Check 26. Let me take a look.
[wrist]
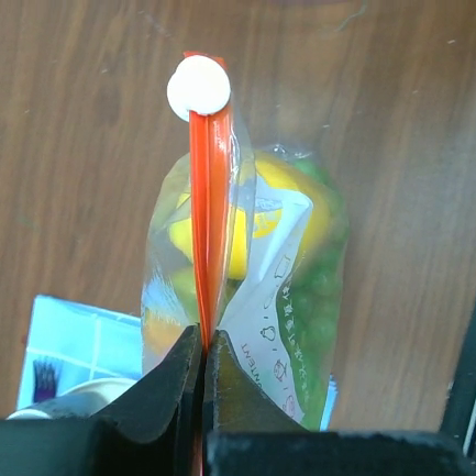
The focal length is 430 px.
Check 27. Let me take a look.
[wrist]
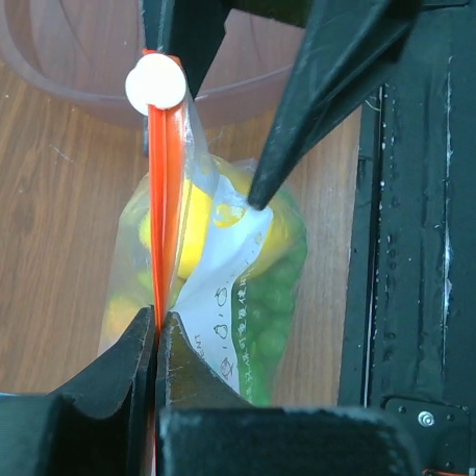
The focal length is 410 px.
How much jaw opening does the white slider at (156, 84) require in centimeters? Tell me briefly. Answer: Just about 1.7 cm.
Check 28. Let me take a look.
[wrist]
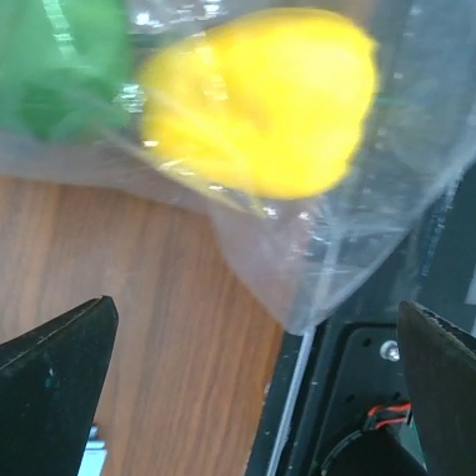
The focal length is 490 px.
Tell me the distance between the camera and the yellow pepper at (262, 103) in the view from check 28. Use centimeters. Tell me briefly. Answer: About 16.8 cm from the camera.
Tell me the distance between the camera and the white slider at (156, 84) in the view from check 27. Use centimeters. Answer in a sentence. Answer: It's roughly 11.5 cm from the lens.
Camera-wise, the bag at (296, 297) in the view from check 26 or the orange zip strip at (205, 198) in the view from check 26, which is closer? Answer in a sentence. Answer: I'd say the orange zip strip.
